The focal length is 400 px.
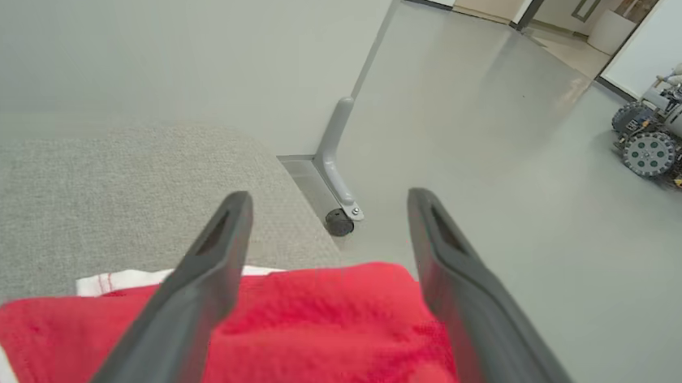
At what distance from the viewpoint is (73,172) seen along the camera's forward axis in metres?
0.273

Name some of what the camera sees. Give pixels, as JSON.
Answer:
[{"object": "castor-footed post", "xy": [340, 225]}, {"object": "garment", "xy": [315, 367]}]

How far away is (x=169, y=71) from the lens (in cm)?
62.7

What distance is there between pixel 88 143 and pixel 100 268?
0.121 meters

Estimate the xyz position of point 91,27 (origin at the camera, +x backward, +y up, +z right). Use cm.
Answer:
(-52.4, 23.0, -35.1)

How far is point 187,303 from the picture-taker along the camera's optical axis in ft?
0.238

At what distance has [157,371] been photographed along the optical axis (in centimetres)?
6.2

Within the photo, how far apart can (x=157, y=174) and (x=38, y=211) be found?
0.086 meters

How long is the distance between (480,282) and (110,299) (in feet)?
0.587

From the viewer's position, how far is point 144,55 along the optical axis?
23.18 inches

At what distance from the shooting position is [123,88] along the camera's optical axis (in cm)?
59.0

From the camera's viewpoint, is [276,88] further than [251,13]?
Yes

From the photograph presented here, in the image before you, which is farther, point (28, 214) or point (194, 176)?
point (194, 176)

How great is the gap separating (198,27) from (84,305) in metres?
0.535

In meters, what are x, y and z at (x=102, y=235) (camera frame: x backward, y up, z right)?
(-0.248, -0.029, -0.153)

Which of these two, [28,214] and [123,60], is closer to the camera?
[28,214]

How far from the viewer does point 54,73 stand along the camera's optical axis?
54.0 cm

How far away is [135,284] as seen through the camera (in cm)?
20.3
